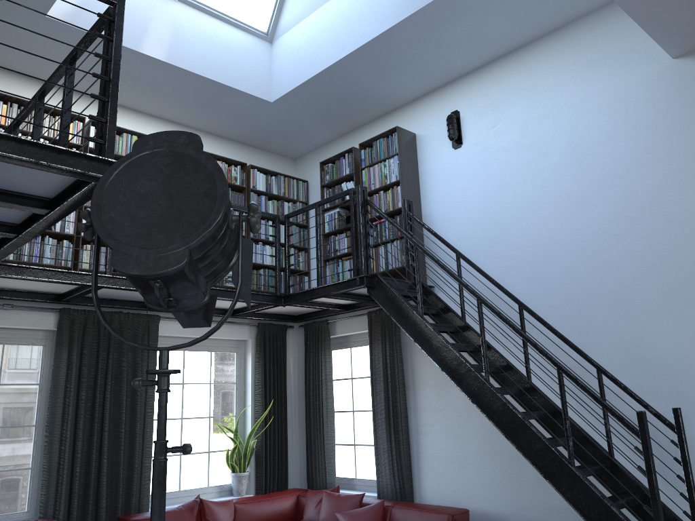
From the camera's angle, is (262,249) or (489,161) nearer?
(489,161)

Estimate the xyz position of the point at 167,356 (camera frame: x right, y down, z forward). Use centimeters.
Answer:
(-40, 26, 132)

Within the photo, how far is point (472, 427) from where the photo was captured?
5.20 meters

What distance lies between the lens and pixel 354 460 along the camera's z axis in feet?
20.8

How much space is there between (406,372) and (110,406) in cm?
274

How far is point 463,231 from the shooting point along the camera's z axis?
5.61 meters

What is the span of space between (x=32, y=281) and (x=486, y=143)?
13.4ft

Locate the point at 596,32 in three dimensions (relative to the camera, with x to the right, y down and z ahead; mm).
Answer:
(2050, -1679, 4943)

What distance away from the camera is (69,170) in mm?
2477

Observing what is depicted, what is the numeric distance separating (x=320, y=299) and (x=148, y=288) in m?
4.82

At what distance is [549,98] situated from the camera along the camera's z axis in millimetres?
5166

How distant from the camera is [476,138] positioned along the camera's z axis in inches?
223

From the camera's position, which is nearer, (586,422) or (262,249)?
(586,422)

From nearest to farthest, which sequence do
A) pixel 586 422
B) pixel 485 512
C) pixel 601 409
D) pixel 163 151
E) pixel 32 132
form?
pixel 163 151
pixel 32 132
pixel 601 409
pixel 586 422
pixel 485 512

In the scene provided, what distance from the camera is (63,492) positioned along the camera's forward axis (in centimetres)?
493

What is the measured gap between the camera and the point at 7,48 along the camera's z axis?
17.0 ft

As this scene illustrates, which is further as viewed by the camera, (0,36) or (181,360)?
(181,360)

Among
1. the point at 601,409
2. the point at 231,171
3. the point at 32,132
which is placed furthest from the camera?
the point at 231,171

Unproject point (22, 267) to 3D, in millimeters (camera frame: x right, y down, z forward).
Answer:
(-2349, 226, 4350)

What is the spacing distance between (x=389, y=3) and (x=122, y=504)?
494 cm

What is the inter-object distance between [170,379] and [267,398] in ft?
3.46

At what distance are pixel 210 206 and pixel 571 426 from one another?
12.4 ft

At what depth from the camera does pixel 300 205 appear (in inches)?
286
